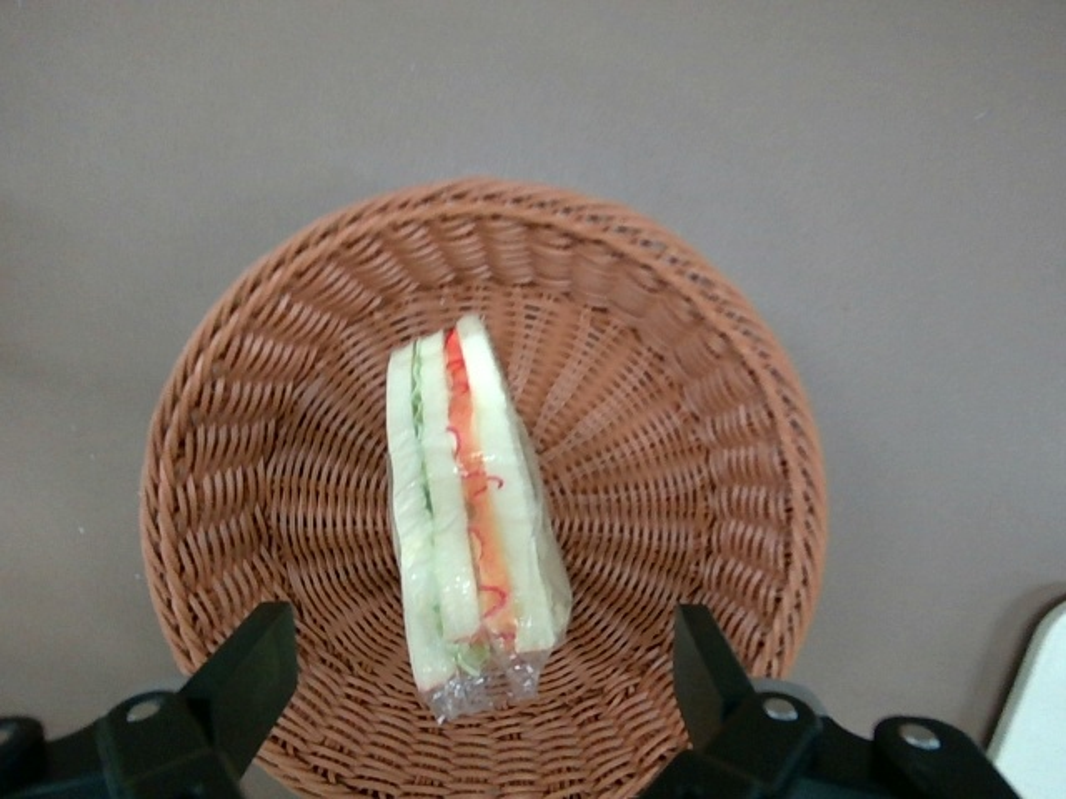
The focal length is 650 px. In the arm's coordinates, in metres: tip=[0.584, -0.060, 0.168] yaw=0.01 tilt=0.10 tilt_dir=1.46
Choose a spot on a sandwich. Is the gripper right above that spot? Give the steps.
Sandwich: pixel (468, 518)
Spot straight below the gripper: (498, 554)
Gap right in the image: about -0.011 m
Gap up in the image: about 0.010 m
Image right, in the arm's axes = (cos(yaw), sin(yaw)) = (cos(0.01), sin(0.01)) = (1.000, 0.010)
Image up, in the arm's axes = (-sin(yaw), cos(yaw)) = (-0.010, 1.000)
Move = gap right * image right + gap up * image up = -0.011 * (1.000, 0.010) + 0.010 * (-0.010, 1.000) = (-0.011, 0.010) m
New position = tip + move = (0.584, -0.060) + (-0.011, 0.010) = (0.573, -0.050) m
Distance to move = sqrt((-0.011)^2 + 0.010^2) = 0.015 m
Lined up (within 0.02 m)? 0.015 < 0.02, so yes
